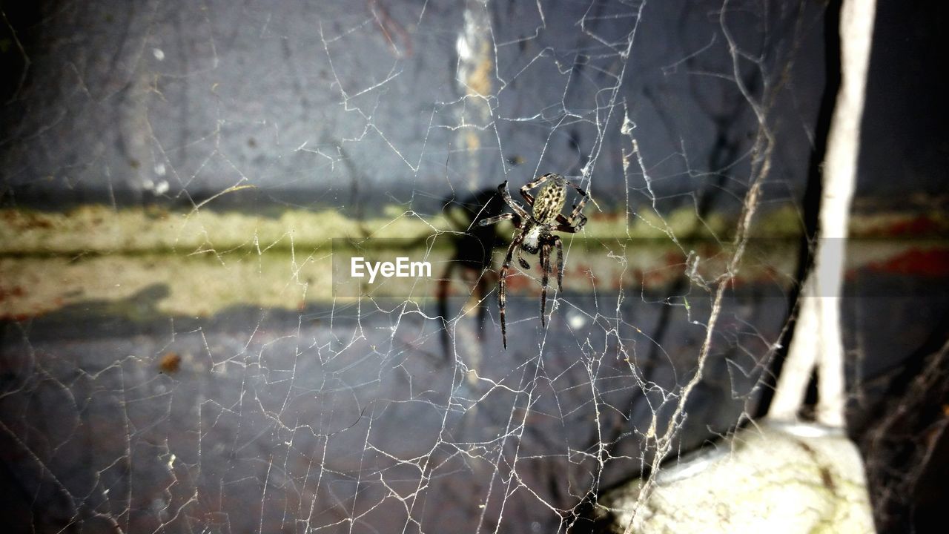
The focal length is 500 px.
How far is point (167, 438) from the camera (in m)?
0.06
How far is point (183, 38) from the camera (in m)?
0.06
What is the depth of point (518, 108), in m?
0.06
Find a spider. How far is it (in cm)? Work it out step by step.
Position in the image: (537, 232)
Opposite edges: (505, 348), (554, 175)
Size in the image = √((554 - 505)² + (348 - 175)²) = 180 px
Physical size ≈ 2.3 cm
Distance from the camera = focal length · physical size / size in the image = 500 · 2.3 / 180 = 6.4 cm
